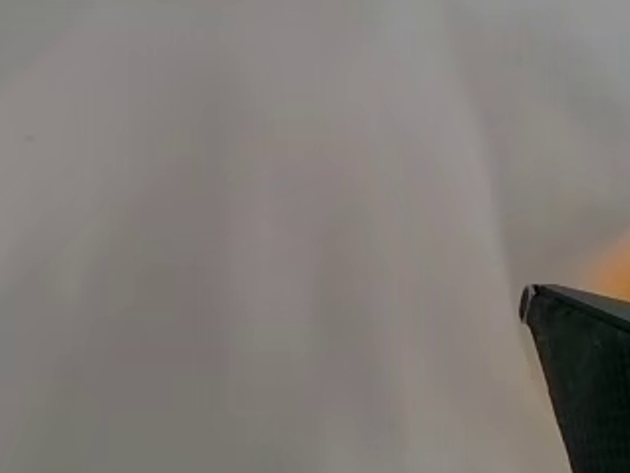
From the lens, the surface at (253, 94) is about 254mm away.
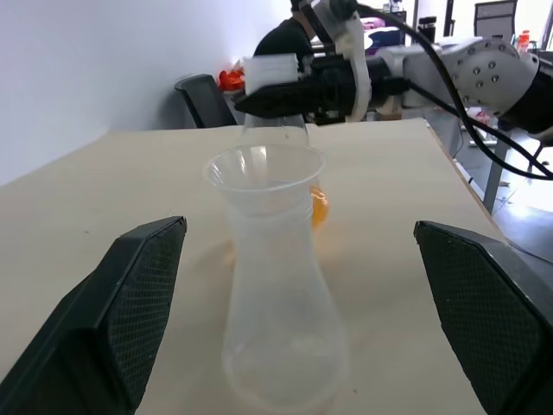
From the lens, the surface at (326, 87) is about 259mm away.
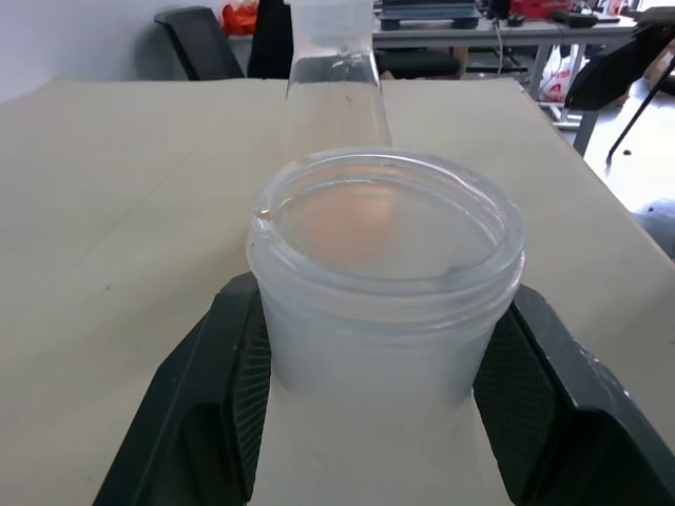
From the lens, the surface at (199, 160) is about 425mm away.
